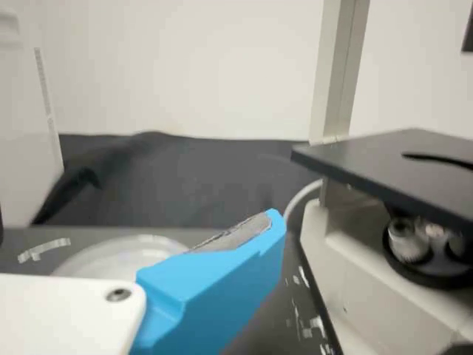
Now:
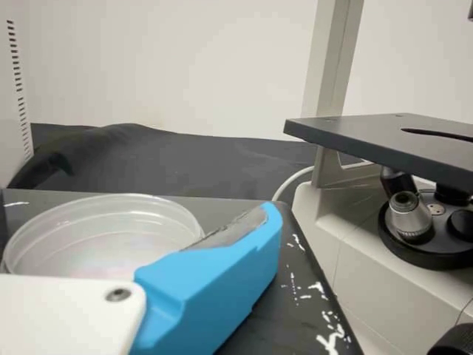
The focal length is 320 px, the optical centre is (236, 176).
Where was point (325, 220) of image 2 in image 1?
[334, 237]
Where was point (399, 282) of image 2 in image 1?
[401, 301]
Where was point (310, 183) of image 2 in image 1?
[318, 202]
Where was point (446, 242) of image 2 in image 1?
[443, 264]
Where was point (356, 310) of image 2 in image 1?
[364, 323]
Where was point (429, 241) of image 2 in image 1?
[427, 263]
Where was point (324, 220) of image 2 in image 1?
[332, 236]
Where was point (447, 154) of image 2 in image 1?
[437, 190]
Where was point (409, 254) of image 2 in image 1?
[410, 273]
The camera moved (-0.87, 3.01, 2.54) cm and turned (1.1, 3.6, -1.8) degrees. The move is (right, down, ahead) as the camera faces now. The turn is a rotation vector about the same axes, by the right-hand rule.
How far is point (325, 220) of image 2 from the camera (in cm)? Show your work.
Match in image 1: (334, 237)
Lens distortion: small
Corrected for the turn = (334, 237) rotated by (-1.1, -3.6, 1.8) degrees = (311, 245)
Shift in y = 245 - 220 = 25 px
Pixels from centre = 245 - 176 = 69 px
Depth = (focal length × move down - pixels from centre × move ahead) / shift = (320 × 3.01 - 69 × 2.54) / 25 = (963.2 - 175.26) / 25 = 787.94 / 25 = 31.5 cm
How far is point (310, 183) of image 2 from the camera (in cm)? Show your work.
Match in image 1: (318, 202)
Lens distortion: small
Corrected for the turn = (318, 202) rotated by (-1.1, -3.6, 1.8) degrees = (296, 210)
Shift in y = 210 - 183 = 27 px
Pixels from centre = 210 - 176 = 34 px
Depth = (focal length × move down - pixels from centre × move ahead) / shift = (320 × 3.01 - 34 × 2.54) / 27 = (963.2 - 86.36) / 27 = 876.84 / 27 = 32.5 cm
